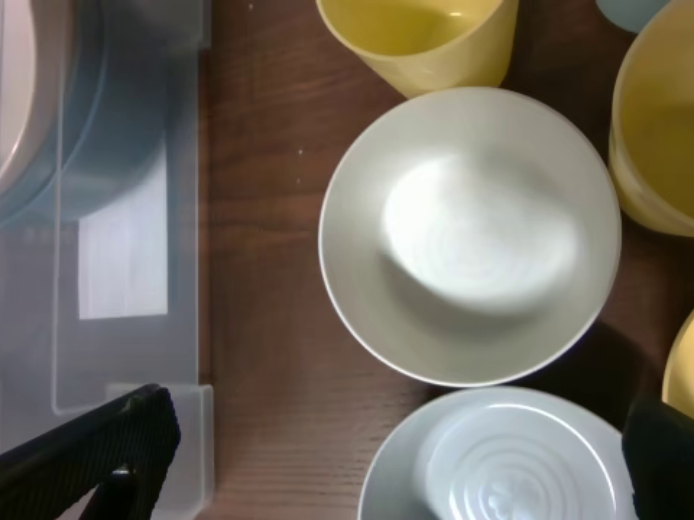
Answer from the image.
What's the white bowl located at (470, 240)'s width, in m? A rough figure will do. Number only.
0.12
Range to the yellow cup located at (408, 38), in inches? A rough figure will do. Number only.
9
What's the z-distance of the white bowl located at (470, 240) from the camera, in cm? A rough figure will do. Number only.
23
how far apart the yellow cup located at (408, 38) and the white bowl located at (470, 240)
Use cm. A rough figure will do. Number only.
11
